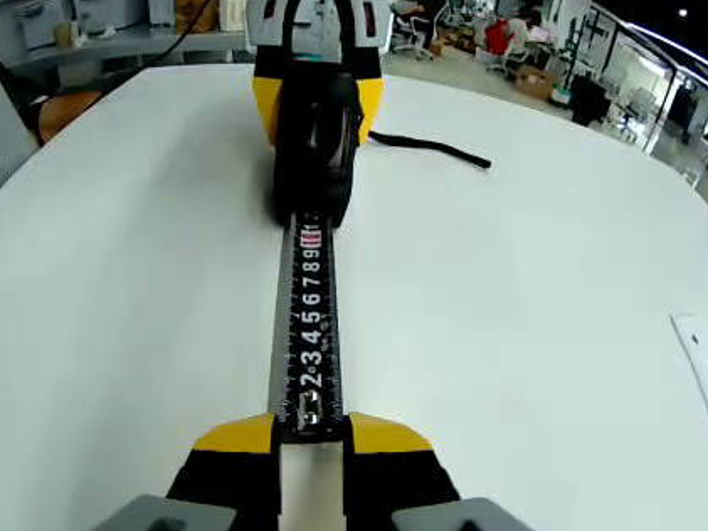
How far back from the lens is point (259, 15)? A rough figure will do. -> That's 18 centimeters.
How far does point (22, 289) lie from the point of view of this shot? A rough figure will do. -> Roughly 13 centimeters from the viewpoint.
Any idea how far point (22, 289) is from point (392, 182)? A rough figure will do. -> roughly 26 centimeters
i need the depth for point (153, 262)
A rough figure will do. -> 17 centimeters.
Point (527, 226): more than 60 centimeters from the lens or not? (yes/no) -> No.
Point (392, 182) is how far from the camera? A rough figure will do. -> Its depth is about 26 centimeters.
